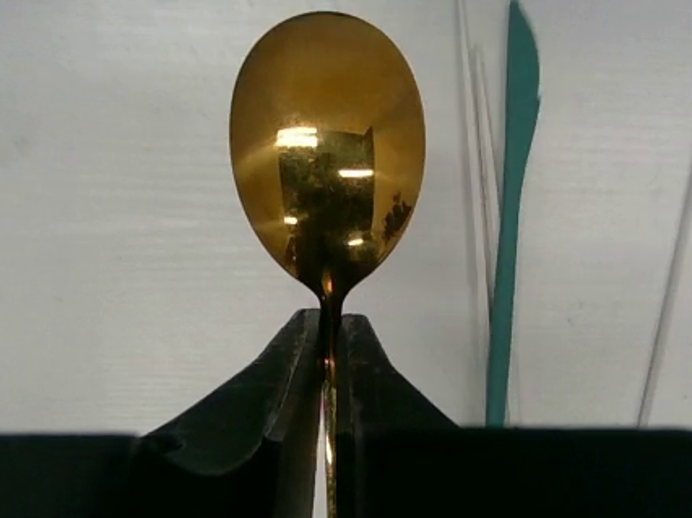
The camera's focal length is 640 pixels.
Checking: how far is the point at (585, 168) from my camera right now? Looks like 10 inches.
Checking: how far is the teal knife at (514, 211) from my camera right now? Looks like 10 inches.
Checking: how far is the gold spoon at (325, 146) from my camera right now? Looks like 5 inches.
Checking: how far is the point at (164, 30) from my camera right now? Looks like 9 inches.
Checking: how far is the point at (153, 382) from my camera right now? Looks like 10 inches.
Checking: how far is the point at (231, 307) from my camera right now? Looks like 10 inches.
